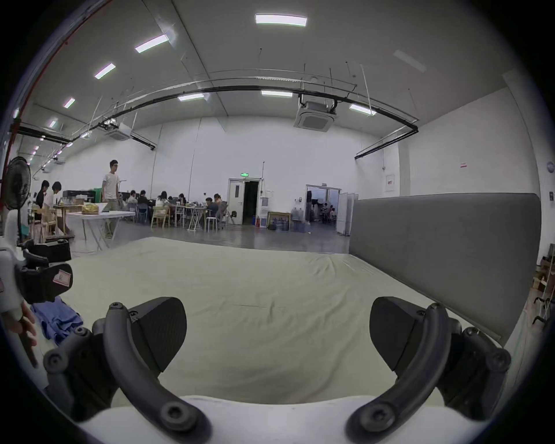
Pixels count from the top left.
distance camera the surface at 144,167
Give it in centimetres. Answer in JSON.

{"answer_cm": 672.4}

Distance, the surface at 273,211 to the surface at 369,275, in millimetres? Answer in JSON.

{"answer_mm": 6576}

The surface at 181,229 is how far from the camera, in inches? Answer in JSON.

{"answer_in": 193.1}

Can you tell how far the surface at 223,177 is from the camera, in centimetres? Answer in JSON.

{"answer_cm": 714.8}

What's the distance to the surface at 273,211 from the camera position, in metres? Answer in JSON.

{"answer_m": 7.356}

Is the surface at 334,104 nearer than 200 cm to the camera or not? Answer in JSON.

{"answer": false}

